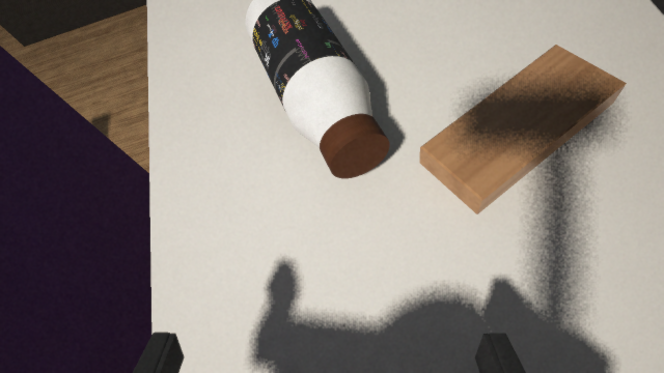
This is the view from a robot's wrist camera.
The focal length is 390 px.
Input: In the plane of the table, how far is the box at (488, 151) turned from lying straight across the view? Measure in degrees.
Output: Roughly 36 degrees
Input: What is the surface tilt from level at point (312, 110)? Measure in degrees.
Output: Roughly 41 degrees
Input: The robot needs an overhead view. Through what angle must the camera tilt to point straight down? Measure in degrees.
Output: Roughly 31 degrees
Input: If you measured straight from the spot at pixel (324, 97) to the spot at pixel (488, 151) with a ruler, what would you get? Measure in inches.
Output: Roughly 3.1 inches
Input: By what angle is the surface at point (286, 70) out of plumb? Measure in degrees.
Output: Roughly 53 degrees
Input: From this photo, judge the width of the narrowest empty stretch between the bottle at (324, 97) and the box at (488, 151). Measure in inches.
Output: Roughly 0.6 inches
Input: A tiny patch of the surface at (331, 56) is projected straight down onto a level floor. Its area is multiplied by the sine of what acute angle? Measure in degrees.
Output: Roughly 64 degrees
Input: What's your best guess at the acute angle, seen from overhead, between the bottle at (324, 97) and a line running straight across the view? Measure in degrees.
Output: Roughly 67 degrees
